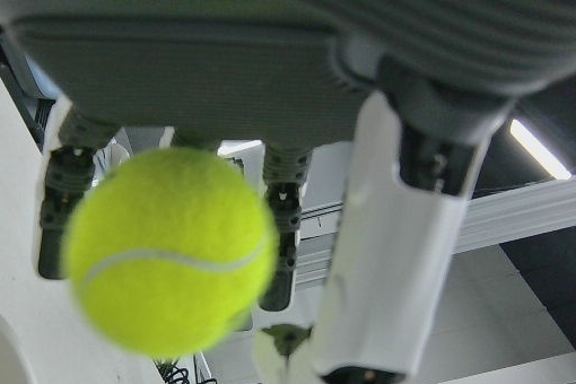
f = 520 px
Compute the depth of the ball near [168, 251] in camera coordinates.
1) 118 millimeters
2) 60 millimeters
1
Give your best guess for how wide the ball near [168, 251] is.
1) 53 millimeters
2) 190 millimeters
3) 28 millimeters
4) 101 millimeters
1
